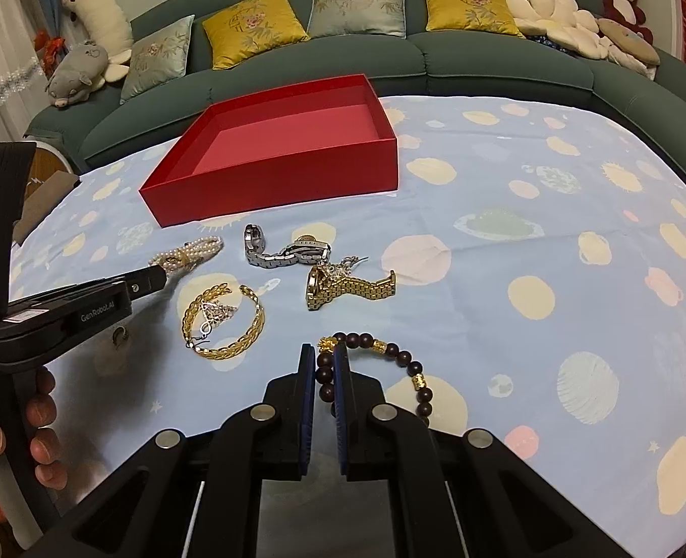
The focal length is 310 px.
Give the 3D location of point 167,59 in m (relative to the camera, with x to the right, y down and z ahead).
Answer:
(-0.775, -0.991, 0.973)

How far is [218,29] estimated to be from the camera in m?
0.951

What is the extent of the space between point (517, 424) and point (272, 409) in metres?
0.126

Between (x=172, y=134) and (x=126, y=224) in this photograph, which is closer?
(x=126, y=224)

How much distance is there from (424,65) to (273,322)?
947mm

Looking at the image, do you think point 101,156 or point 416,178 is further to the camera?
point 101,156

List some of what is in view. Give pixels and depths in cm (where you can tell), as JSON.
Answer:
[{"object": "dark bead bracelet", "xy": [394, 365]}, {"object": "small gold earring", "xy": [120, 335], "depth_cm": 19.7}, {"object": "cloth-covered table", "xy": [550, 247], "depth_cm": 19.6}]

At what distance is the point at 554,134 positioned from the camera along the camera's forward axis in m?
0.308

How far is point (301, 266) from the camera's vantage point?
219 millimetres

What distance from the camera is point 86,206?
1.218ft

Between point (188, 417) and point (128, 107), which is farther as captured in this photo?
point (128, 107)

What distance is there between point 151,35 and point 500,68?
5.228ft

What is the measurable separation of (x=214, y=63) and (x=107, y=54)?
70.6 cm

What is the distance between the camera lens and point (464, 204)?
9.33 inches

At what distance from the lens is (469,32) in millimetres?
828

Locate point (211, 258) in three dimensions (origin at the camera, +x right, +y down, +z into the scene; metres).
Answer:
(-0.107, -0.017, 0.237)

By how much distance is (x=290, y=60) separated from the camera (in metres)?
0.826

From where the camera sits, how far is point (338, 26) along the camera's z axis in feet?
3.162
